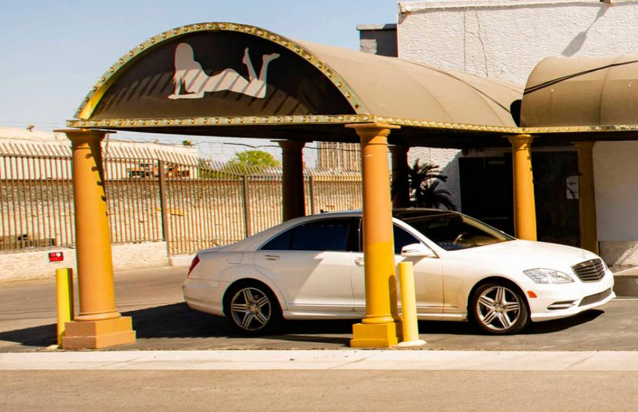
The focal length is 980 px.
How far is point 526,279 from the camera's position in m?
11.2

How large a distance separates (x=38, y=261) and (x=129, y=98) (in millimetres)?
12014

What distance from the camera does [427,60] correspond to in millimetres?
20155

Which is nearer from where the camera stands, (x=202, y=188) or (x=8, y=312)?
(x=8, y=312)

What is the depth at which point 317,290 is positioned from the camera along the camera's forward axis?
12.3 metres

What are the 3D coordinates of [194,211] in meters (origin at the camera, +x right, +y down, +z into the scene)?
(-3.44, 0.15, 27.02)

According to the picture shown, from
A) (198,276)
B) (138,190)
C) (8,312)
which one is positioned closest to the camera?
(198,276)

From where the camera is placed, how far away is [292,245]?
12.7 metres

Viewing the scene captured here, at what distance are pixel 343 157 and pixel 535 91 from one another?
18290 millimetres

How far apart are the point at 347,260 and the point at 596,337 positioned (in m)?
3.15

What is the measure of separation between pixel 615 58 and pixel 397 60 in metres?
3.78

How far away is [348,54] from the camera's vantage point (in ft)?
40.9

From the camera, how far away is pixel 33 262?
2294cm

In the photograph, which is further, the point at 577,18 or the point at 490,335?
the point at 577,18

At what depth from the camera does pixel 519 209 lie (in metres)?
14.4

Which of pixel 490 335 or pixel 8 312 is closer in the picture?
pixel 490 335

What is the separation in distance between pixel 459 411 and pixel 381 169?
434cm

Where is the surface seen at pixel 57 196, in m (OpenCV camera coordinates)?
(-6.25, -0.24, 23.25)

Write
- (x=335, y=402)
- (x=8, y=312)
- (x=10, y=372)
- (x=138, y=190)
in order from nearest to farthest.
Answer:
(x=335, y=402)
(x=10, y=372)
(x=8, y=312)
(x=138, y=190)

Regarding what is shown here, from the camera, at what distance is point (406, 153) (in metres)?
19.1

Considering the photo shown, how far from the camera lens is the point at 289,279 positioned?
12.4 m

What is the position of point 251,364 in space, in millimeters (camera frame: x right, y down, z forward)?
(-730, 1710, 10540)

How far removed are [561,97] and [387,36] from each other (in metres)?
7.48
